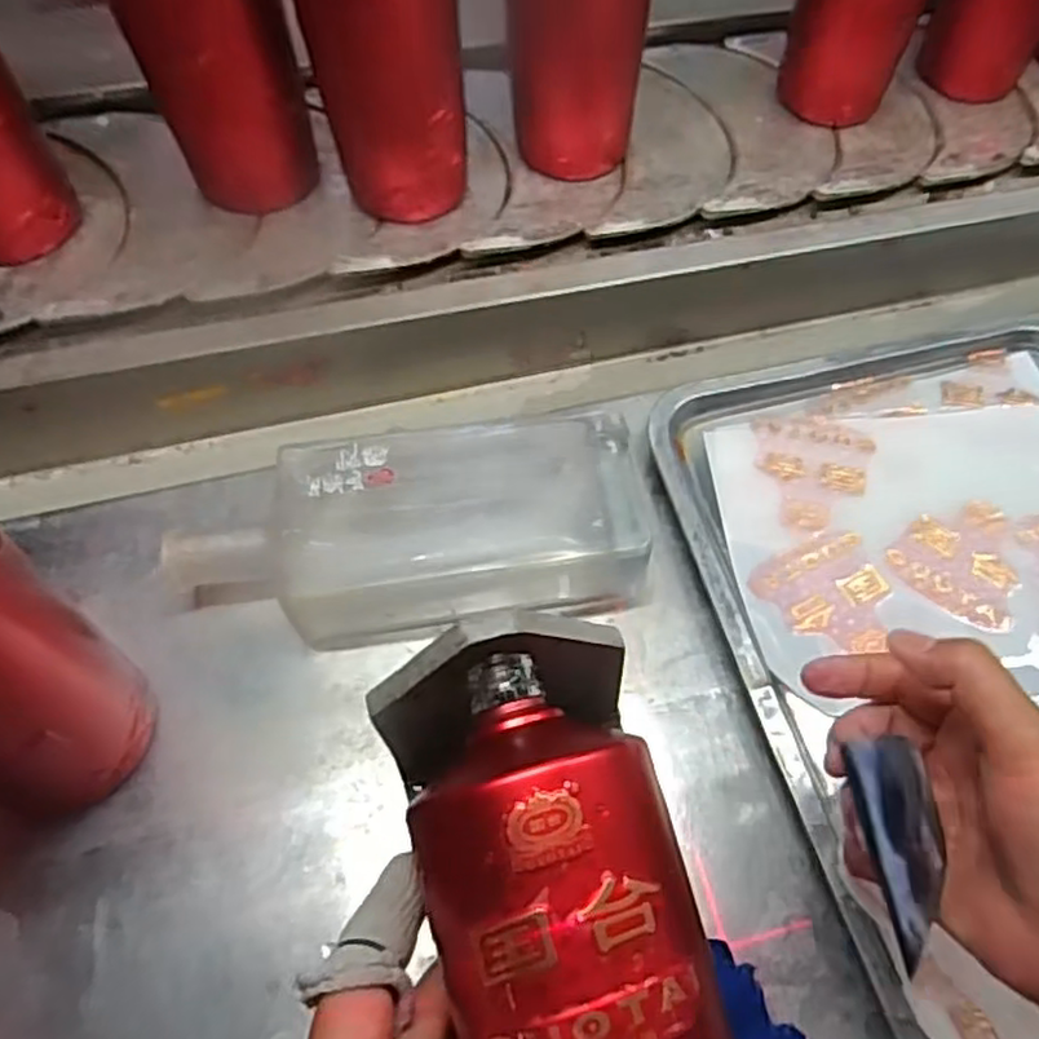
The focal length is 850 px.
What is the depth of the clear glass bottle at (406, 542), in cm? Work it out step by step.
Edges: (164, 570), (648, 503)
Physical size ~ 24.0 cm
Size in pixels = sqrt((648 - 164)**2 + (570 - 503)**2) = 489 px
Depth = focal length * physical size / size in pixels = 850 * 24.0 / 489 = 41.7 cm
